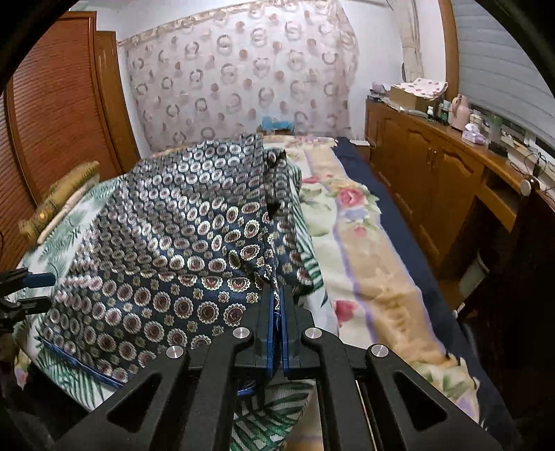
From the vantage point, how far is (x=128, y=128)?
5.531ft

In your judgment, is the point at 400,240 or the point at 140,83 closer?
the point at 400,240

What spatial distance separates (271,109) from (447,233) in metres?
1.77

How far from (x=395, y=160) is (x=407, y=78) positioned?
0.82 m

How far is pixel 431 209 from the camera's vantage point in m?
1.02

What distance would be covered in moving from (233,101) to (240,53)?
50.5cm

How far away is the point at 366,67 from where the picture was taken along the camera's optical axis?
1422mm

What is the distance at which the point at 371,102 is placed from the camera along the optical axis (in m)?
1.55

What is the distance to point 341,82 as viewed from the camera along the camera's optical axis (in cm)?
154.7

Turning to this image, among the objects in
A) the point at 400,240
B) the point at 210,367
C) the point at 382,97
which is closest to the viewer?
the point at 210,367

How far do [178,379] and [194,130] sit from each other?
2328mm

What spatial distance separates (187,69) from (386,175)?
2077mm

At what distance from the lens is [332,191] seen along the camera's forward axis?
779 millimetres

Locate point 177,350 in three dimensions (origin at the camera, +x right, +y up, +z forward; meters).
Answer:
(-0.037, -0.042, 0.067)

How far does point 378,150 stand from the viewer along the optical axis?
163.4 centimetres

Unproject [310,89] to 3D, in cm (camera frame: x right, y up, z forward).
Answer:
(31.2, 136.7, 163.3)

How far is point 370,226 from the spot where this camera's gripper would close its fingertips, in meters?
0.57

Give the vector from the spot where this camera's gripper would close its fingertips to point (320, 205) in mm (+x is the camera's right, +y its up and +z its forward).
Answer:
(148, 147, 583)

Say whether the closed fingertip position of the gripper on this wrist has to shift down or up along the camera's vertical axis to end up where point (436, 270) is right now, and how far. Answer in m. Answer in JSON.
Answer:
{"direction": "down", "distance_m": 0.148}

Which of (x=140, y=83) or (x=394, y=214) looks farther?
(x=140, y=83)

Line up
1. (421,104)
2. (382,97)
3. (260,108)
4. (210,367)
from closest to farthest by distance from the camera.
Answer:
1. (210,367)
2. (421,104)
3. (382,97)
4. (260,108)

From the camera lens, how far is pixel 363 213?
2.199ft

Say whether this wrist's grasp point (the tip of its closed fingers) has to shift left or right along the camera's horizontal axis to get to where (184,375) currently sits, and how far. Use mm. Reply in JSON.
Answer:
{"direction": "left", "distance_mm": 33}

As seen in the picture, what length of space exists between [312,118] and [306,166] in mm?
1177

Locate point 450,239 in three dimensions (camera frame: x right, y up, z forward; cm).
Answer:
(90.9, -0.8, 86.3)

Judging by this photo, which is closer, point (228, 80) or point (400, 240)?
point (400, 240)

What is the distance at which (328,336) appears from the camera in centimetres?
7.7
